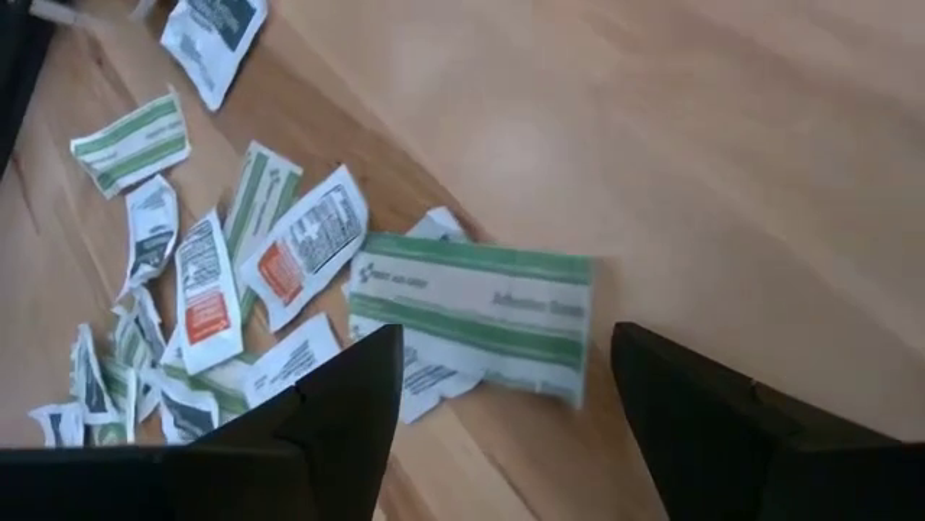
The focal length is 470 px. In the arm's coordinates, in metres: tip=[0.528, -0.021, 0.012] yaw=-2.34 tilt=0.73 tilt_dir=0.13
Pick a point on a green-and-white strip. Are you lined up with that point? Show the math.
Green-and-white strip: at (477, 327)
Where the gripper would land if lowered straight down: (535, 336)
Error right in the picture: about -0.017 m
Error up in the picture: about 0.002 m
Picture right, in the arm's axes = (cos(yaw), sin(yaw)) = (cos(-2.34), sin(-2.34)) = (-0.696, -0.718)
Picture up, in the arm's axes = (-sin(yaw), cos(yaw)) = (0.718, -0.696)
Move = error right * picture right + error up * picture up = -0.017 * (-0.696, -0.718) + 0.002 * (0.718, -0.696) = (0.013, 0.011) m
Target = tip + move = (0.528, -0.021) + (0.013, 0.011) = (0.541, -0.010) m
Distance to move = sqrt(0.013^2 + 0.011^2) = 0.017 m
Lined up (within 0.02 m)? 0.017 < 0.02, so yes
